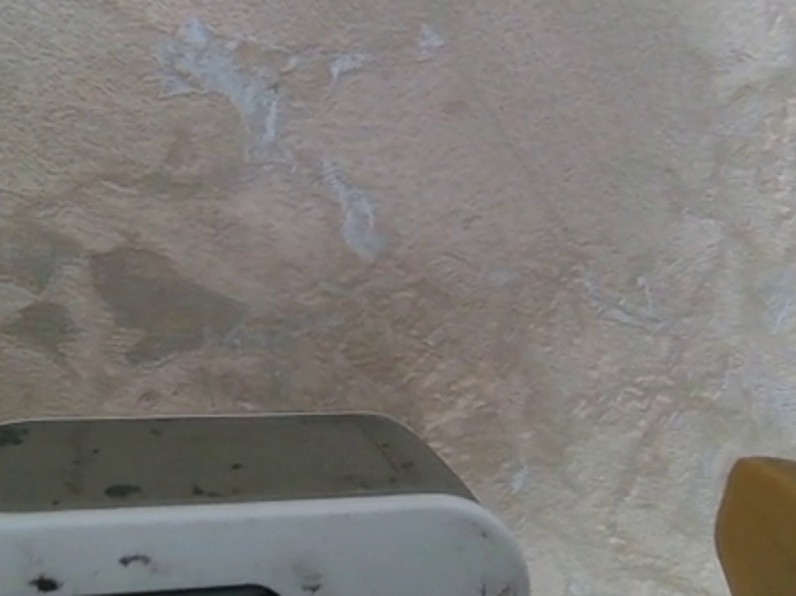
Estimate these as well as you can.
**Quick sanity check: is the scuffed white stapler at (228,524) closer than 0.4 in to the end effector tips?**
No

